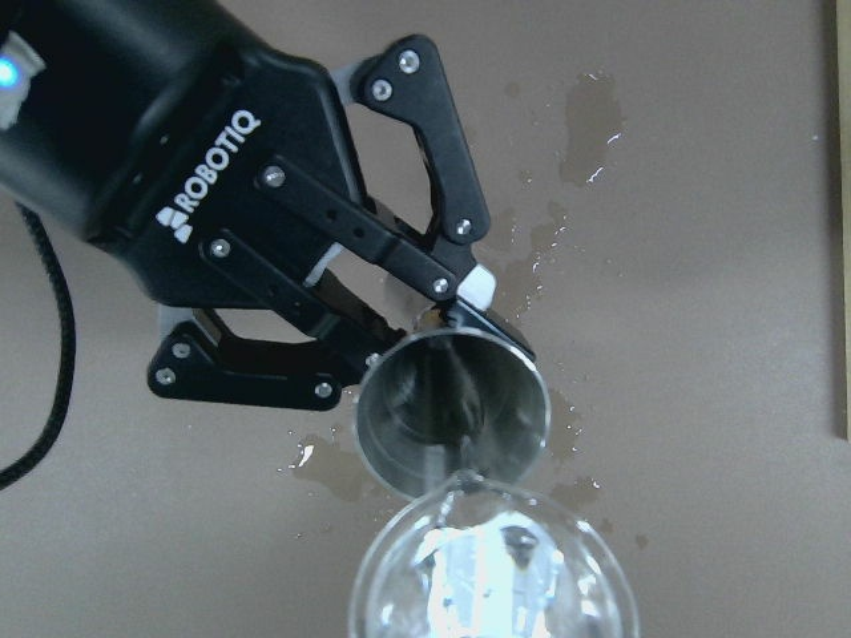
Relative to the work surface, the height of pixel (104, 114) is 220 mm.
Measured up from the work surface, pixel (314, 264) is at 185 mm.
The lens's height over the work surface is 356 mm.
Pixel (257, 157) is 195 mm above the work surface.
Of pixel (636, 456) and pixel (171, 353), pixel (636, 456) is lower.
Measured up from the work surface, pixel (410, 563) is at 213 mm.
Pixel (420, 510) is 218 mm above the work surface.
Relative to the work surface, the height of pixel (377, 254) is 185 mm.
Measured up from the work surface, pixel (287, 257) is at 187 mm.
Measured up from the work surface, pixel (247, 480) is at 0 mm.
